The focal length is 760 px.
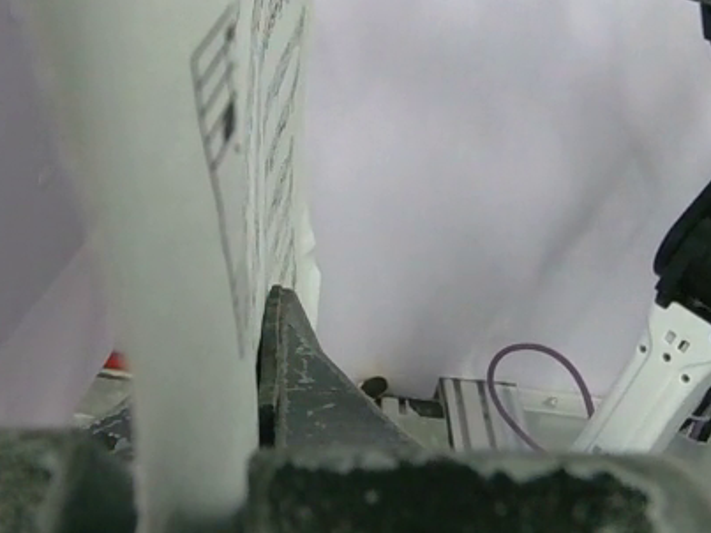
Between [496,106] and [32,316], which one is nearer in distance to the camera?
[32,316]

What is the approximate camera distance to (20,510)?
0.032 metres

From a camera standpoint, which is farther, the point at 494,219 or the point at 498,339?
the point at 498,339

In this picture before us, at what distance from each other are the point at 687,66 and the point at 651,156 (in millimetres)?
95

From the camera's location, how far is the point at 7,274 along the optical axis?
22.4 cm

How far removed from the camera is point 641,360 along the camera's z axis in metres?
0.575

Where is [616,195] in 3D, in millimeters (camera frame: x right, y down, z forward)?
(266, -75, 797)

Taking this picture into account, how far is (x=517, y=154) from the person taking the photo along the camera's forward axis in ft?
2.515

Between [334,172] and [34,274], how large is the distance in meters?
0.553

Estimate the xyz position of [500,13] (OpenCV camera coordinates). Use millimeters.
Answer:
(130, -228, 681)

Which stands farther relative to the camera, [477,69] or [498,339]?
[498,339]

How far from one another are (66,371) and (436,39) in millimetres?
521

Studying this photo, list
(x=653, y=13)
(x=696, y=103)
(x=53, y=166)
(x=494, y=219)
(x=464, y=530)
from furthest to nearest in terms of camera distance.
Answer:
(x=494, y=219)
(x=696, y=103)
(x=653, y=13)
(x=53, y=166)
(x=464, y=530)

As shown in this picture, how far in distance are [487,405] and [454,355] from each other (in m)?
0.070

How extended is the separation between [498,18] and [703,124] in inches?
9.19

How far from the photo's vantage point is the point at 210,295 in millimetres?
59

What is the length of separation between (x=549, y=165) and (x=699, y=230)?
25.9cm

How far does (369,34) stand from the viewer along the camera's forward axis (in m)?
0.689

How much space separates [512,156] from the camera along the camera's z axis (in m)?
0.768

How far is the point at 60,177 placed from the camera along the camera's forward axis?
0.236 metres

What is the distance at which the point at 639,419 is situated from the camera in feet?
1.894

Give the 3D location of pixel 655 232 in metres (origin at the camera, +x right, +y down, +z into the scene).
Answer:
(0.314, -0.038, 0.824)

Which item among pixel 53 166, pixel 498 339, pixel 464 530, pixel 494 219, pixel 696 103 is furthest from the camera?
pixel 498 339
